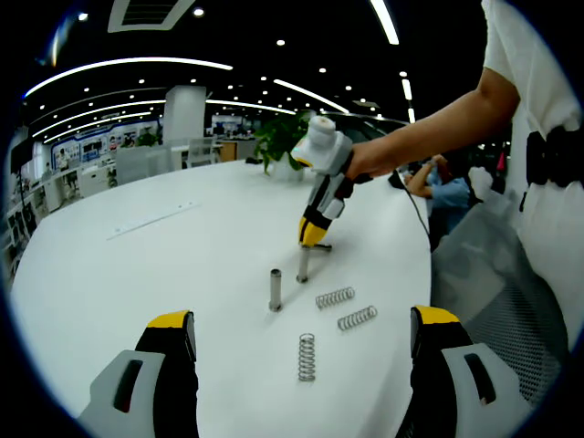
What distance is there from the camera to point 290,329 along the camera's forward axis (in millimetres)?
197

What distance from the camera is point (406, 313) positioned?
22.0 centimetres

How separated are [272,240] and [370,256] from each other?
0.634 feet

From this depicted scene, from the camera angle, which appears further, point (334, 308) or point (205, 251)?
point (205, 251)

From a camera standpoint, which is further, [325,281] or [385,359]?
[325,281]

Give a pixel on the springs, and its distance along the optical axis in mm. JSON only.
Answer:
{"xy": [306, 355], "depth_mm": 168}

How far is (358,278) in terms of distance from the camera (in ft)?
0.949

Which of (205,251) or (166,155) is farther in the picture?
(166,155)

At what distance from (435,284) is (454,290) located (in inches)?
2.46

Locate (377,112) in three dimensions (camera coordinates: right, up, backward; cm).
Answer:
(260.2, 365.3, -530.4)

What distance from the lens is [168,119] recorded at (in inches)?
156.93

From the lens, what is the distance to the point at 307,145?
0.858ft

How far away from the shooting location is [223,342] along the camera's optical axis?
0.551 ft

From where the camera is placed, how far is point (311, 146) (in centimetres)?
26.0

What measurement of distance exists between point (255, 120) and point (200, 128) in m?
1.990

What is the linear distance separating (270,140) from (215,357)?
2.464 feet

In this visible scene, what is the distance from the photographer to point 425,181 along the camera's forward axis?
0.827 m

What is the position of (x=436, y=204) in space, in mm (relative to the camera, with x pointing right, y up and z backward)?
(726, 93, -831)
